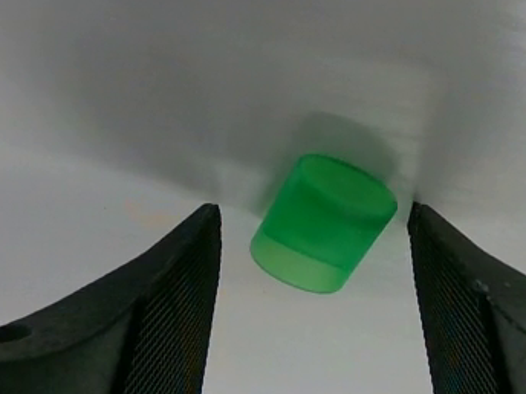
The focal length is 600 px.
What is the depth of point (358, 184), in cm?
14.0
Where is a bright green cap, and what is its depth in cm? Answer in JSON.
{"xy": [329, 213], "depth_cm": 13.7}
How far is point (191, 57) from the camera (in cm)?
13.1
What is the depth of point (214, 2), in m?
0.122
